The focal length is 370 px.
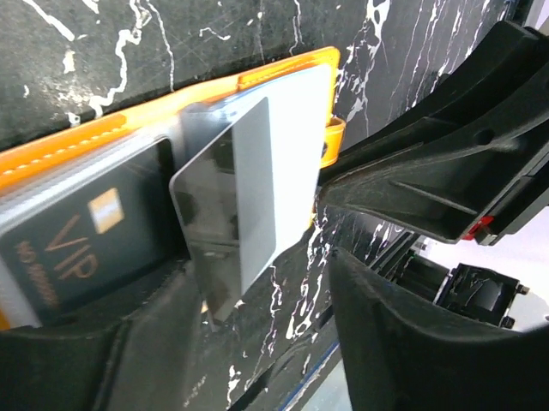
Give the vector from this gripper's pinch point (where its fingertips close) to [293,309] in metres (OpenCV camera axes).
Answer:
(0.018, 0.058, 0.124)

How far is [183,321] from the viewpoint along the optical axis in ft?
0.379

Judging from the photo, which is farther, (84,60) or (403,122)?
(403,122)

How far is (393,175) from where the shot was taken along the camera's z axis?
0.598 feet

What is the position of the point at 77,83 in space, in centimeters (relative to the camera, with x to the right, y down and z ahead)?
(-4.9, -3.0, 9.1)

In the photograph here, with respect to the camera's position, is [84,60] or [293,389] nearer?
[84,60]

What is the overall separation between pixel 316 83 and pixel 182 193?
2.90 inches

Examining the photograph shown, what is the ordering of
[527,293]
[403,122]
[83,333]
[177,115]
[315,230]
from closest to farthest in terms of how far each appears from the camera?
[83,333], [177,115], [403,122], [315,230], [527,293]

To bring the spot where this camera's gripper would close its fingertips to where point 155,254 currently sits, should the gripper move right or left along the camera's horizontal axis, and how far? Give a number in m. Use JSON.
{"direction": "left", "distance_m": 0.034}

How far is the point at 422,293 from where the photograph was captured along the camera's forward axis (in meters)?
0.486

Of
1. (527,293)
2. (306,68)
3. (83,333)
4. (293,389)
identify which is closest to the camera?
(83,333)

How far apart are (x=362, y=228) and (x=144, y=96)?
0.258 metres

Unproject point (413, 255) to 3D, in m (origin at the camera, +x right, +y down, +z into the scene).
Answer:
(0.196, 0.071, 0.521)

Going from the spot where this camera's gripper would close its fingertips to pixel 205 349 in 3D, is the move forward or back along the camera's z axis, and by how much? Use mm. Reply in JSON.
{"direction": "forward", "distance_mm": 43}

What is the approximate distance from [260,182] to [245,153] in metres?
0.016

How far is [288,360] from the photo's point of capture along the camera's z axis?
1.048 feet

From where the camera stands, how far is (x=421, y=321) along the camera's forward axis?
0.245 feet

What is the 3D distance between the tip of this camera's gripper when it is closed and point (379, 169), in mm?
75

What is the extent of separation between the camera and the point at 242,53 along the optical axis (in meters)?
0.131

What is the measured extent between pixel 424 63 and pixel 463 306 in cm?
30.6

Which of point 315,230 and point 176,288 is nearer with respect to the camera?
point 176,288

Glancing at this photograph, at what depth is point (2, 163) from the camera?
7.8 cm

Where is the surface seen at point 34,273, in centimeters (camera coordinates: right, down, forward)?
(-5.5, 1.6, 8.3)

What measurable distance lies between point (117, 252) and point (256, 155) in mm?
60

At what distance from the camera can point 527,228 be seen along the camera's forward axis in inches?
26.11

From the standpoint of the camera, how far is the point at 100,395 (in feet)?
0.200
